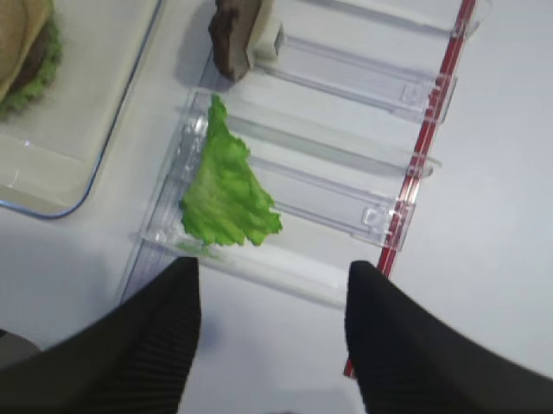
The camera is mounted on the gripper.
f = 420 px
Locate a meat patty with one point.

column 232, row 39

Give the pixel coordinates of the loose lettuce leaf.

column 225, row 191

